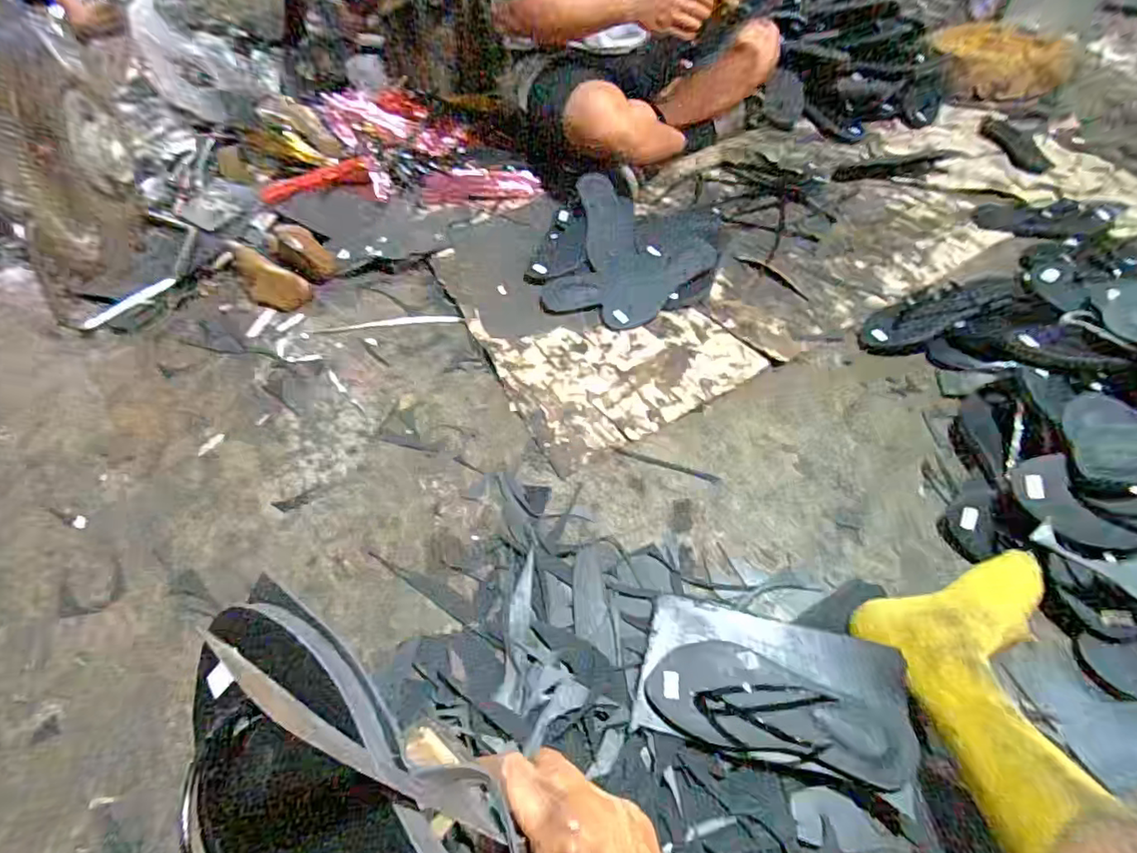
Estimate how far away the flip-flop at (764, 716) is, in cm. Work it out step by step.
Edge pixels: (654, 668), (915, 773)
Actual span ≈ 28.6 cm
Span in the image = √((915 − 654)² + (773 − 668)²) = 281 px
Focal length ≈ 580 px
Distance from the camera = focal length × actual span / span in the image = 580 × 28.6 / 281 = 59.0 cm
